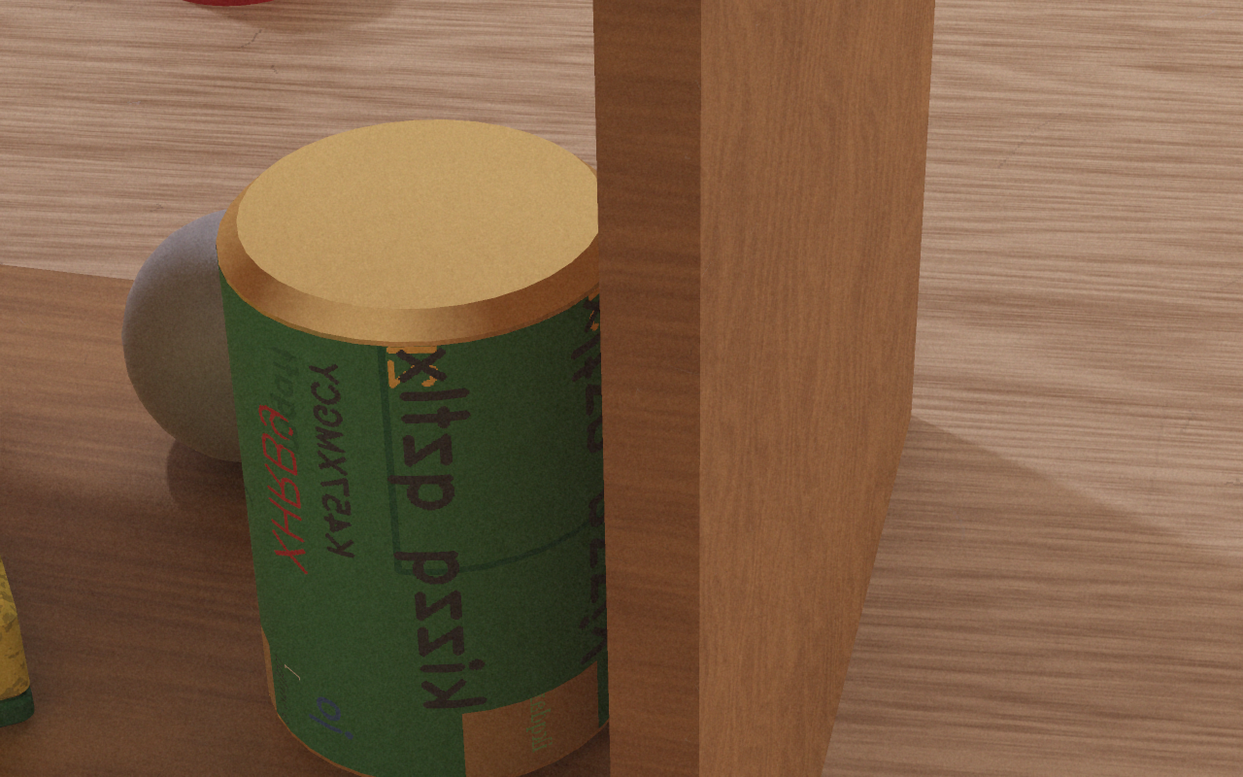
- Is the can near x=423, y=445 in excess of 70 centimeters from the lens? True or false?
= False
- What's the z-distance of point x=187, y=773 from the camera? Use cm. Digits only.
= 51.8
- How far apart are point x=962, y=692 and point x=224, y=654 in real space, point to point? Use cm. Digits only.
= 15.3
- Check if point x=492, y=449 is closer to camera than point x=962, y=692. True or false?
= True
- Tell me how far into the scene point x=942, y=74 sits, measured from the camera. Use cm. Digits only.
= 77.6
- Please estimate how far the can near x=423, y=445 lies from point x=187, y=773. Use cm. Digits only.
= 9.9
